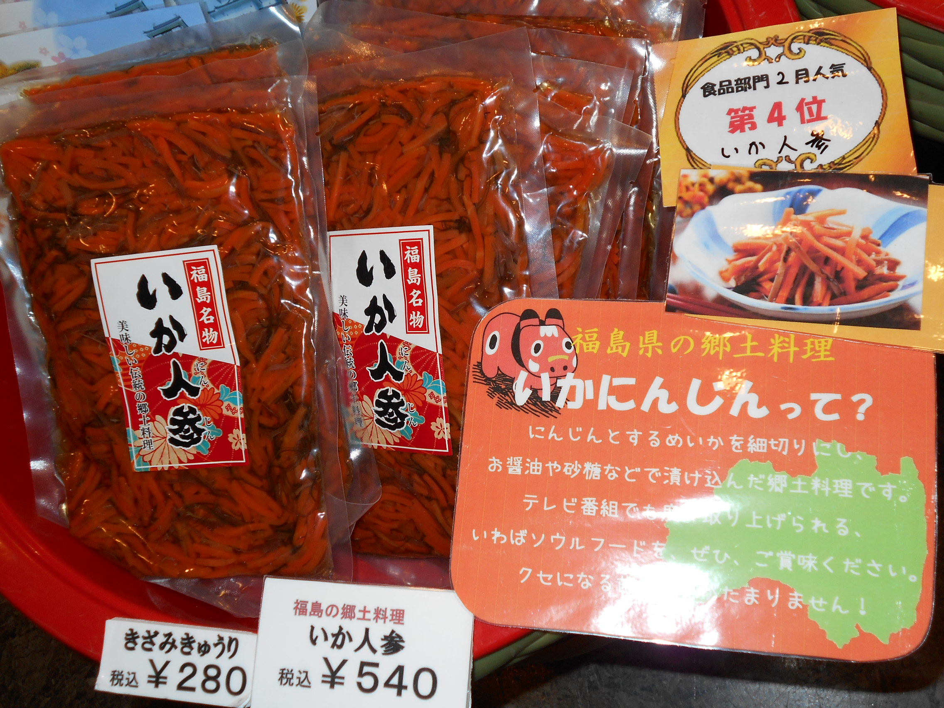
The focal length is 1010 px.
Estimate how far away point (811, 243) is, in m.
0.430
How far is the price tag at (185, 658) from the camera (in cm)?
49.0
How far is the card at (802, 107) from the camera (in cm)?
44.7
